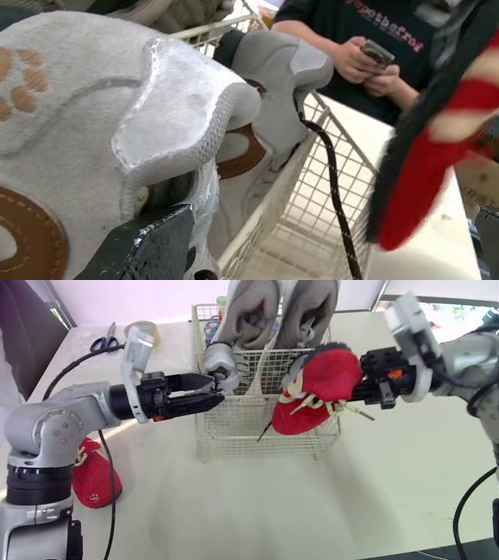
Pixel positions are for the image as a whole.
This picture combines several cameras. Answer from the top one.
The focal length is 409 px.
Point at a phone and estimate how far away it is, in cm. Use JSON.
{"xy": [375, 52], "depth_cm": 97.3}
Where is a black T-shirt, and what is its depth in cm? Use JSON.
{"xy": [378, 23], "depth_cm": 114.4}
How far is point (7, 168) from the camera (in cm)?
9.0
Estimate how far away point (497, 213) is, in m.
0.092
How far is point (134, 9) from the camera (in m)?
0.155
